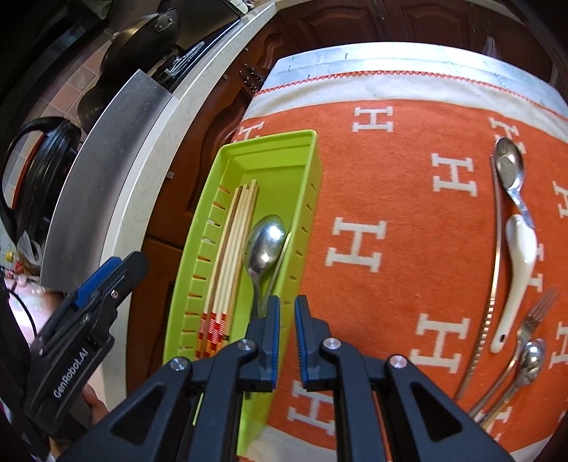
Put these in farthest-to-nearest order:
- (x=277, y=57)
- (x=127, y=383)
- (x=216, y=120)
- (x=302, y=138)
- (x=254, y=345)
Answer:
1. (x=277, y=57)
2. (x=216, y=120)
3. (x=127, y=383)
4. (x=302, y=138)
5. (x=254, y=345)

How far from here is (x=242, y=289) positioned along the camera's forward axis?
8.34 inches

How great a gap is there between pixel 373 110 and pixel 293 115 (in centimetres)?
10.7

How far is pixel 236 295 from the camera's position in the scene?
213 mm

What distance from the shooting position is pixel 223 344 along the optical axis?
0.646 ft

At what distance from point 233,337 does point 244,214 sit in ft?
0.422

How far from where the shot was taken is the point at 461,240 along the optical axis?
13.5 cm

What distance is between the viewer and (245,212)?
23.0 cm

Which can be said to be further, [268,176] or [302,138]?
[268,176]

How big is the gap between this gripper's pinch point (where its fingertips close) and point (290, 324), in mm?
58

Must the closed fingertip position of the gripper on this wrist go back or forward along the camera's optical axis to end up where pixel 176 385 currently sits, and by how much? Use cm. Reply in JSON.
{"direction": "back", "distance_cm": 7.7}

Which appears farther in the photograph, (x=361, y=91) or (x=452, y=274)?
(x=361, y=91)

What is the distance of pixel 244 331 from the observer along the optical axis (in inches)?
7.79

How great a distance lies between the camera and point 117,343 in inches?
7.48

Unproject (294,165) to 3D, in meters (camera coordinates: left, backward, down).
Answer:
(-0.010, -0.224, -0.086)

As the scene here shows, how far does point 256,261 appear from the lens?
0.645ft

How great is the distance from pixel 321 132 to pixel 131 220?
24.7 cm

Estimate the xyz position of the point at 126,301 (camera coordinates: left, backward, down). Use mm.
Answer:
(193, -207, 69)

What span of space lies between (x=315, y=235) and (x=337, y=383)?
146 millimetres

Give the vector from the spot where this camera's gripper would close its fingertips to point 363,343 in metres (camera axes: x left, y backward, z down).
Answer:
(-0.061, -0.021, 0.041)

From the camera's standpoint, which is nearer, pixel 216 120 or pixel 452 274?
pixel 452 274

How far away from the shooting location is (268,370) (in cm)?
6.8

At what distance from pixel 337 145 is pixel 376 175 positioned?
0.194 feet

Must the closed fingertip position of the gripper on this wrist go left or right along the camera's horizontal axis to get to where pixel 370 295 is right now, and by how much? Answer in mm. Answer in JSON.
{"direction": "right", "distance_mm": 66}

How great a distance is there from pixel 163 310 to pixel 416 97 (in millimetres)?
449

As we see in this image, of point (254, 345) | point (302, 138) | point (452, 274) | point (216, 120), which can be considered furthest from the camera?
point (216, 120)

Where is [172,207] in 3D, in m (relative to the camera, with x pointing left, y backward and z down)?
(0.164, -0.285, -0.055)
